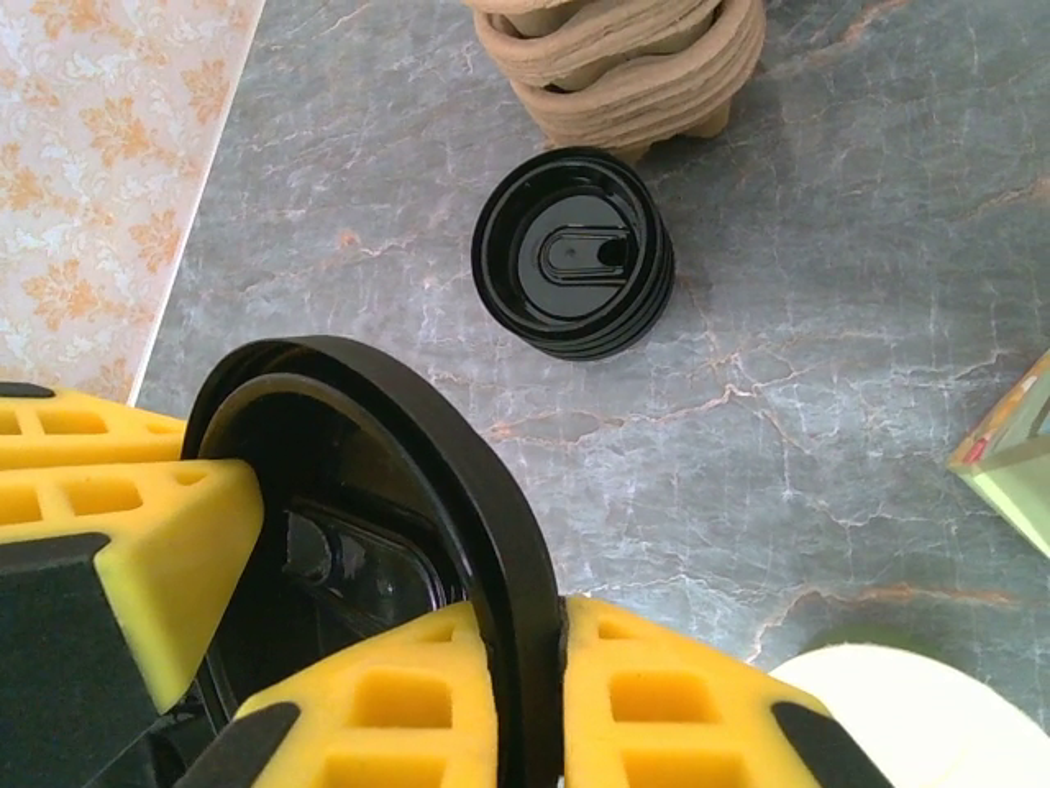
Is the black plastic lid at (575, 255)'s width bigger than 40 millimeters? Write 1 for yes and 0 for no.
1
